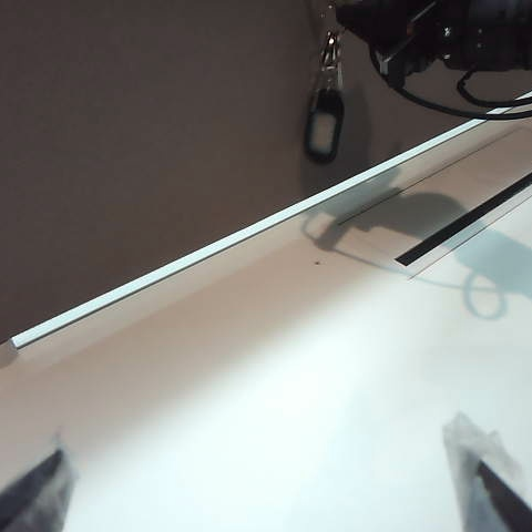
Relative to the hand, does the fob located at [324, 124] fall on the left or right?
Horizontally, the fob located at [324, 124] is offset from the gripper to the right.
